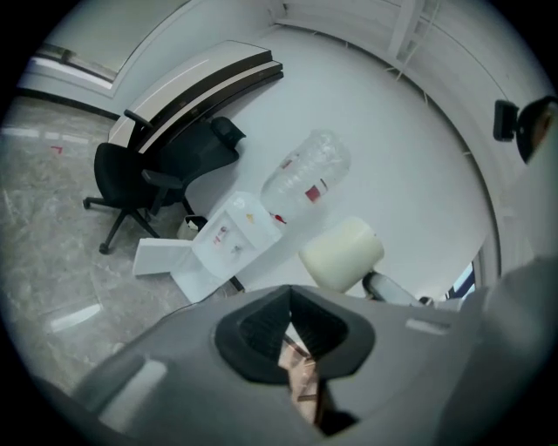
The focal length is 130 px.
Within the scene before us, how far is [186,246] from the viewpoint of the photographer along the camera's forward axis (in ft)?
2.049

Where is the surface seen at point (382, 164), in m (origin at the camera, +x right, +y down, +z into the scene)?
(0.741, -0.433, 0.807)

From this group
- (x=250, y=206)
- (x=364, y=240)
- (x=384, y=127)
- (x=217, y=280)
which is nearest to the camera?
(x=364, y=240)

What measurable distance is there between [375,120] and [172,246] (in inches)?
64.36

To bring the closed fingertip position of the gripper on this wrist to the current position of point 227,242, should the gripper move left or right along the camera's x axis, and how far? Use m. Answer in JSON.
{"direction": "left", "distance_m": 0.294}

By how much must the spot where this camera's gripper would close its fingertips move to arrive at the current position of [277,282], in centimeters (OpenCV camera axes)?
(-5.9, 45.2, 90.9)

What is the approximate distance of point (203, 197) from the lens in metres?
1.147

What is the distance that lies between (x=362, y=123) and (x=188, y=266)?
5.536ft

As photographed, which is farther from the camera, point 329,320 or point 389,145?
point 389,145

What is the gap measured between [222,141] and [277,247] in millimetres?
954

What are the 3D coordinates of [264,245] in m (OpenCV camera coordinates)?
(-0.083, 0.103, 0.553)

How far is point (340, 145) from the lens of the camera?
0.485m

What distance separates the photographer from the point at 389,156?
2.582 ft

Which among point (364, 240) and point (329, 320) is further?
point (364, 240)

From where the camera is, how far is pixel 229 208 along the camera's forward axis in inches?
22.35

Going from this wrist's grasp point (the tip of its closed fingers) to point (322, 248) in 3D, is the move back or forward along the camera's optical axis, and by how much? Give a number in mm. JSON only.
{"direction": "forward", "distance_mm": 56}

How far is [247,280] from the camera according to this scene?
107.5cm

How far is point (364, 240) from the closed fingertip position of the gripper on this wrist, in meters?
0.108

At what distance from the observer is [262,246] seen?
555 millimetres

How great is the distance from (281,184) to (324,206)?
1.539 ft

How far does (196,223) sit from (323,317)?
1286mm

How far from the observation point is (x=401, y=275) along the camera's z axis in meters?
0.814

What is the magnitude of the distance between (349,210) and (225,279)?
2.976ft

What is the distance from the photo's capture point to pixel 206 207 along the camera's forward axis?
114.8 centimetres

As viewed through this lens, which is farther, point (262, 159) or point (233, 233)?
point (262, 159)

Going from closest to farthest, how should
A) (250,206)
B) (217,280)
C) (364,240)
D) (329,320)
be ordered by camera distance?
(329,320) → (364,240) → (250,206) → (217,280)

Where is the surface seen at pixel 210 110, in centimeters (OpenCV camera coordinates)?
(-61.6, -93.7, 81.8)
